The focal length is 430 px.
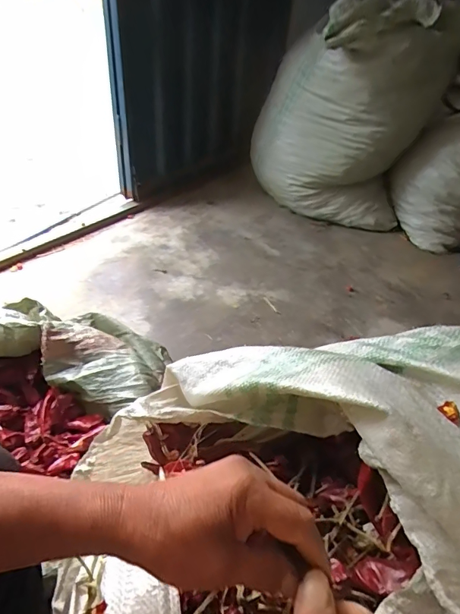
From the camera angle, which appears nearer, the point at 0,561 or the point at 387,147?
the point at 0,561

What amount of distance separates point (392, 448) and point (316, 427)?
5.05 inches

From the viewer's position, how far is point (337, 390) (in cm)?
36.5

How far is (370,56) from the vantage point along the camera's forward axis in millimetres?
1325

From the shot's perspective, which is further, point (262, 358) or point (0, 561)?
point (262, 358)

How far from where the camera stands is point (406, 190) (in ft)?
5.329

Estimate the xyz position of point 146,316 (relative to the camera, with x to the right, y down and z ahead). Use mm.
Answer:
(-241, 26, 1237)

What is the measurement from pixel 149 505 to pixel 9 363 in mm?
668

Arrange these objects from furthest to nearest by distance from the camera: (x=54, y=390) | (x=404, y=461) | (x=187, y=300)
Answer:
(x=187, y=300)
(x=54, y=390)
(x=404, y=461)

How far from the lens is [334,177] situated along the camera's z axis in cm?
152.7

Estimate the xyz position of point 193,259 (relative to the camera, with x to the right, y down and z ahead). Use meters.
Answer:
(-0.126, -0.165, 1.463)

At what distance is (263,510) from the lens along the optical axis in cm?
25.8

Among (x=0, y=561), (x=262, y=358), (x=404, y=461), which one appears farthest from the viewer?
(x=262, y=358)

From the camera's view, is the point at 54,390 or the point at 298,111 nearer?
the point at 54,390

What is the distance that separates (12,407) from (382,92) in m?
1.375

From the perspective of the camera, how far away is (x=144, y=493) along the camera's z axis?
0.274 metres

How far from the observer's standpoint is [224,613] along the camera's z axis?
0.331m

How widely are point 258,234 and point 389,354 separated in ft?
4.090

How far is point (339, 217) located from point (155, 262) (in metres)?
0.777

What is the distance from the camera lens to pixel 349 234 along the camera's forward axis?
170.2 cm

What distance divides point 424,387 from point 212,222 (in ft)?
4.407

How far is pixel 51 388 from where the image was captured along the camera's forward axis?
78.3 centimetres

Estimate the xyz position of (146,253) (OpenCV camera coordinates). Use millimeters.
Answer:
(-287, -184, 1471)
